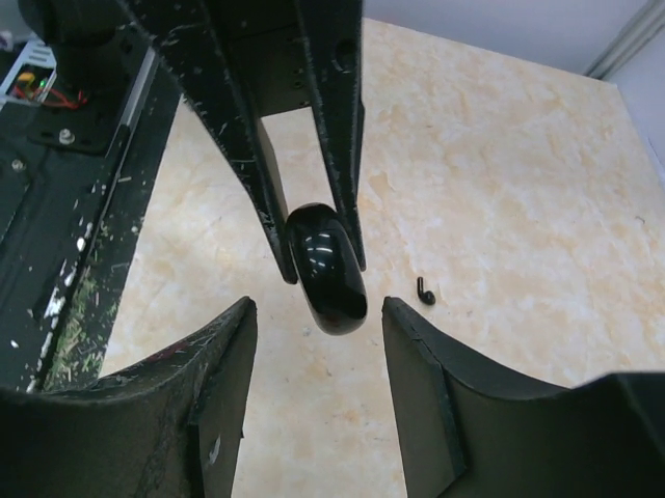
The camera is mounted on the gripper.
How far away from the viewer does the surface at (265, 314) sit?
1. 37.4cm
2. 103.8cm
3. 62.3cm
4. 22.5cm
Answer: 1. 37.4cm
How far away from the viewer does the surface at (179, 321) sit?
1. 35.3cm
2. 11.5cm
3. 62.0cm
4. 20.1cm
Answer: 1. 35.3cm
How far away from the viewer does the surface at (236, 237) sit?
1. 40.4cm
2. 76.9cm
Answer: 1. 40.4cm
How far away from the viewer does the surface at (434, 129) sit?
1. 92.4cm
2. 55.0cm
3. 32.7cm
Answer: 2. 55.0cm
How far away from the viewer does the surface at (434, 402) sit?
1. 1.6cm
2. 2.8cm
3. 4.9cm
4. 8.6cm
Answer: 4. 8.6cm
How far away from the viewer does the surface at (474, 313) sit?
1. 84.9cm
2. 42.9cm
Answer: 2. 42.9cm
